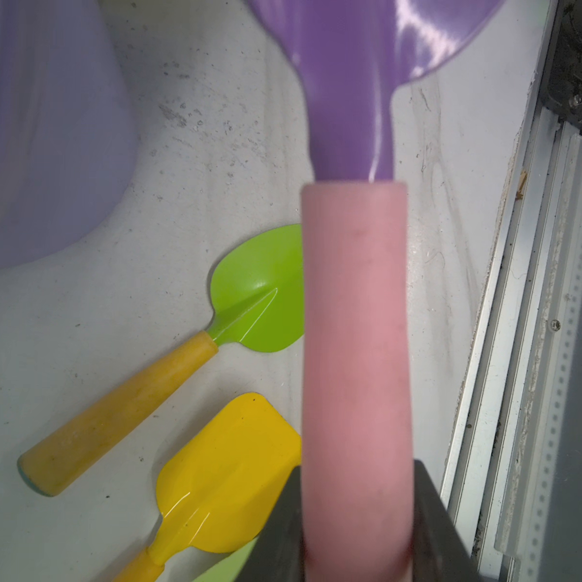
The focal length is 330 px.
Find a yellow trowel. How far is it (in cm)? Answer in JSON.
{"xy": [220, 481], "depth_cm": 20.7}
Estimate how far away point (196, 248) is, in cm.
22.0
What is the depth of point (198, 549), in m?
0.203
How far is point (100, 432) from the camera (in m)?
0.178
